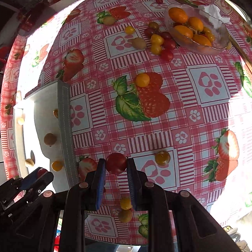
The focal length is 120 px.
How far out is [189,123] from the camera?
0.163 m

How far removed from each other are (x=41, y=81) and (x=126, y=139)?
0.892 ft

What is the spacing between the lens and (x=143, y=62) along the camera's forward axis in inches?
7.21

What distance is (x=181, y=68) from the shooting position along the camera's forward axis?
16.7 cm

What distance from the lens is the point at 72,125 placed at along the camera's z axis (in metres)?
0.209

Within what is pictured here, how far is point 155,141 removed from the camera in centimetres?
17.5

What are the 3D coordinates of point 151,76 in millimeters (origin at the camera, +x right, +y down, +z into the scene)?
(42, -81, 180)

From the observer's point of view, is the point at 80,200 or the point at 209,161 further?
the point at 209,161

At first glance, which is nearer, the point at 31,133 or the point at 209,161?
the point at 209,161

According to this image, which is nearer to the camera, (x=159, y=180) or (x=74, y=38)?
(x=159, y=180)

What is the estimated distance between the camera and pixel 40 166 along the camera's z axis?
8.91 inches

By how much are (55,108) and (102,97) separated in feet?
0.366

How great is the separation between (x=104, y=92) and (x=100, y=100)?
0.016m

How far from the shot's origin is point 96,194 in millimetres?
66

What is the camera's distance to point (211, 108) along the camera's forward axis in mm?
155

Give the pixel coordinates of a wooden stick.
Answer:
[248, 64]

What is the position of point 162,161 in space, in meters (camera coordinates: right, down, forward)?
(0.050, 0.048, 0.154)

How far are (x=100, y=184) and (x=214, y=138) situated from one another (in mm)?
180
